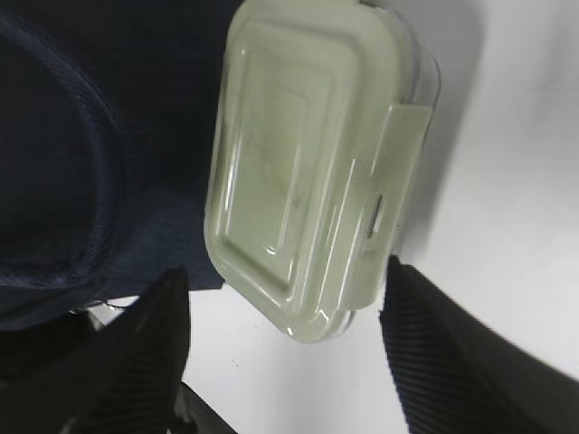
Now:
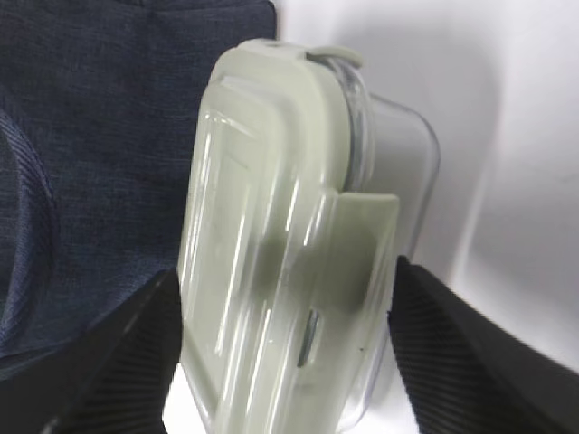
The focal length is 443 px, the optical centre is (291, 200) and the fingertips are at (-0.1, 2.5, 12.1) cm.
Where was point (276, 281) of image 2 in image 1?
[347, 179]
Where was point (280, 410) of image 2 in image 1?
[352, 274]
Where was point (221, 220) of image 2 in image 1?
[270, 143]
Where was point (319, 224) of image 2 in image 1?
[388, 129]
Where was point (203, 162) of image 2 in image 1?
[240, 95]
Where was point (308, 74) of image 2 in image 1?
[373, 15]
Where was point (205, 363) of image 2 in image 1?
[262, 262]
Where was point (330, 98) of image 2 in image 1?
[396, 33]
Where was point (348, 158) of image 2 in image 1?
[409, 79]
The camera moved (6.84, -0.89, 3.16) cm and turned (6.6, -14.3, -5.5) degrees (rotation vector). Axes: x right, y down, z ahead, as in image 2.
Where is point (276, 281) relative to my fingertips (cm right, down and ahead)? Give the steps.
Match in image 1: (347, 179)
Lens distortion: small
Without the rotation = (347, 179) rotated by (-6.6, 14.3, 5.5) degrees = (465, 242)
Disparity in x = 465 − 276 = 189 px
Pixels from centre = 465 − 291 = 174 px
Depth = (focal length × move right − pixels from centre × move ahead) ÷ disparity = (443 × 6.84 − 174 × 3.16) ÷ 189 = (3030.12 − 549.84) ÷ 189 = 2480.28 ÷ 189 = 13.1 cm
Right of the camera = (x − centre x) × depth ÷ focal length = (276 − 291) × 13.1 ÷ 443 = -0.4 cm
Down from the camera = (y − centre y) × depth ÷ focal length = (281 − 200) × 13.1 ÷ 443 = 2.4 cm
Offset = (right, down, depth) − fingertips = (-0.4, 2.4, 13.1) − (-0.1, 2.5, 12.1) = (-0.3, -0.1, 1.0) cm
Between the fingers? maybe
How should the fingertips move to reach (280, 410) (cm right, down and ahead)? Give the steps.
Match in image 1: (352, 274)
Lens distortion: small
Without the rotation = (352, 274) rotated by (-6.6, 14.3, 5.5) degrees = (464, 347)
Disparity in x = 464 − 280 = 184 px
Pixels from centre = 464 − 291 = 173 px
Depth = (focal length × move right − pixels from centre × move ahead) ÷ disparity = (443 × 6.84 − 173 × 3.16) ÷ 184 = (3030.12 − 546.68) ÷ 184 = 2483.44 ÷ 184 = 13.5 cm
Right of the camera = (x − centre x) × depth ÷ focal length = (280 − 291) × 13.5 ÷ 443 = -0.3 cm
Down from the camera = (y − centre y) × depth ÷ focal length = (410 − 200) × 13.5 ÷ 443 = 6.4 cm
Offset = (right, down, depth) − fingertips = (-0.3, 6.4, 13.5) − (-0.1, 2.5, 12.1) = (-0.2, 3.9, 1.4) cm
Between the fingers? no
